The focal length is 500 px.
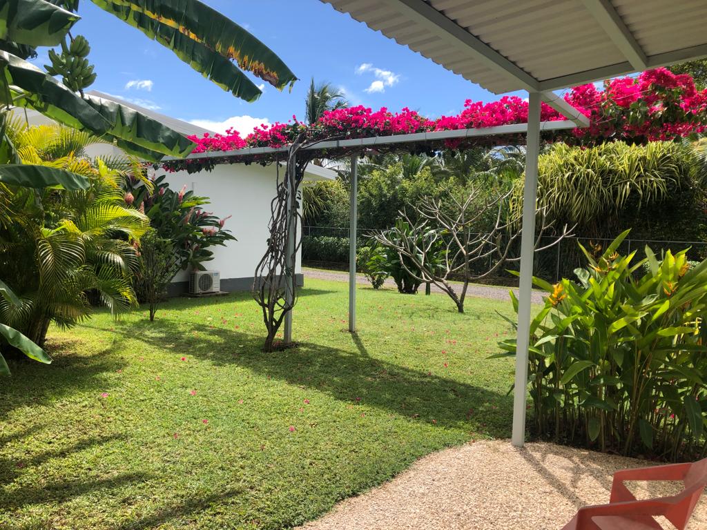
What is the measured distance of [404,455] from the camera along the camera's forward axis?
363 centimetres

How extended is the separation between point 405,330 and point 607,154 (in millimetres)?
11578

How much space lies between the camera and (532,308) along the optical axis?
10586 millimetres

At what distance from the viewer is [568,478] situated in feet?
10.7

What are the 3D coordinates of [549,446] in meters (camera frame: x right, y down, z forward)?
(1.52, 1.40, 3.85)

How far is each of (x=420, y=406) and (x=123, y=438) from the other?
2.61 m

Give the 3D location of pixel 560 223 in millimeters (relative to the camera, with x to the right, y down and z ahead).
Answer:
(7072, -1405, 17000)

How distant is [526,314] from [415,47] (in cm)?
211

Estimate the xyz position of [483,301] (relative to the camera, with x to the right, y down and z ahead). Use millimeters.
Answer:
(3291, 917, 12570)

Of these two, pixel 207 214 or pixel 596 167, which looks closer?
pixel 207 214

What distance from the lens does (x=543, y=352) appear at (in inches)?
152

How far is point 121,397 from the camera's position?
4652 mm

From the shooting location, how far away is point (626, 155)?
51.0 feet

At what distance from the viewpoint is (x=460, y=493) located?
10.1 ft

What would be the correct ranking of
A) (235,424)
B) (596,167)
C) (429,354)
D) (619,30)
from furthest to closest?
(596,167) → (429,354) → (235,424) → (619,30)

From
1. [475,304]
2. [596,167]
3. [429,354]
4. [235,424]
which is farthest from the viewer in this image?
[596,167]

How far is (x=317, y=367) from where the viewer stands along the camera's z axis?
603cm

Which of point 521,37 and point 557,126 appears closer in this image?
point 521,37

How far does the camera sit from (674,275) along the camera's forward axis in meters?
3.53

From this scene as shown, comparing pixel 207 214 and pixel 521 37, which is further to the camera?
pixel 207 214

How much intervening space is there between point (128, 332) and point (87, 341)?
2.43 ft

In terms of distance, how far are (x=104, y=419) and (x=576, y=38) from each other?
450cm

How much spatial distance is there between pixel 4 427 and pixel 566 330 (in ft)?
14.5
